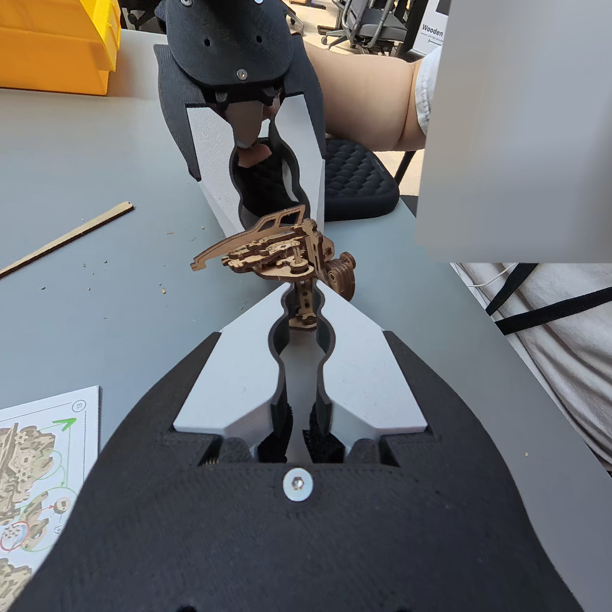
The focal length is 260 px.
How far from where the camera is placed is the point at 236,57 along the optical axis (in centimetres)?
15.1

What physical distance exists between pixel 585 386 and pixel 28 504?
1.179 feet

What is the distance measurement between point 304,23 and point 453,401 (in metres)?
4.668

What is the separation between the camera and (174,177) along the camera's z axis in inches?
10.02

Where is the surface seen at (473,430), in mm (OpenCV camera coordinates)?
(41, 31, 63)

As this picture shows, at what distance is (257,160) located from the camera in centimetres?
22.1

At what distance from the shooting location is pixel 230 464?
0.053 metres

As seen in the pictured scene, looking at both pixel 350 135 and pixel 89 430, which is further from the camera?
pixel 350 135

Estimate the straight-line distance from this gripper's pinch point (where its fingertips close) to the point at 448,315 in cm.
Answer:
15.2

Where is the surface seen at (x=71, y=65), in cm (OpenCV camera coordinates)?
(-24.9, -25.4, 27.2)

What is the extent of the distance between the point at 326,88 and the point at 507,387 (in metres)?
0.338

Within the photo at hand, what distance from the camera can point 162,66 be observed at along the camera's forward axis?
14.5 cm

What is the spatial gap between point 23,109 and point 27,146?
66 millimetres

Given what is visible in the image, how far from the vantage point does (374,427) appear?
0.209 ft

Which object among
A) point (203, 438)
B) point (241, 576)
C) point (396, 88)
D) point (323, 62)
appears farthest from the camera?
point (396, 88)

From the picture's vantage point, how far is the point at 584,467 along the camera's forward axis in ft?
0.592

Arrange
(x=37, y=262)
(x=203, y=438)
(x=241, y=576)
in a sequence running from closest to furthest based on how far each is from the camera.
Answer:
(x=241, y=576), (x=203, y=438), (x=37, y=262)

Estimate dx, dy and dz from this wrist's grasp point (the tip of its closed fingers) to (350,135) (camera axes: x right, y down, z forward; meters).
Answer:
(0.058, -0.203, 0.175)

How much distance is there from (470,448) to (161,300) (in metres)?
0.193

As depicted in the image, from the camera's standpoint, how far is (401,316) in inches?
8.61

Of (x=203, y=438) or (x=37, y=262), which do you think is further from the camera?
(x=37, y=262)

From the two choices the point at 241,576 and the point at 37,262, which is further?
the point at 37,262

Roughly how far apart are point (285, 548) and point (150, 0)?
11.855 ft

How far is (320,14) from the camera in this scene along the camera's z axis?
3.499m

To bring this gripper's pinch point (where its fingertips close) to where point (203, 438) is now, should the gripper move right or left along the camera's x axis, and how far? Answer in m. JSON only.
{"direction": "left", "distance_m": 0.024}

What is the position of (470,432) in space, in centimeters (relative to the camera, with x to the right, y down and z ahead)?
(4.0, 3.1, 6.3)

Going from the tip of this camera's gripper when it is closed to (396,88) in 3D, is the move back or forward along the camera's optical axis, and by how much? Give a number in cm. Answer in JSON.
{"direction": "forward", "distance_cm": 15.2}
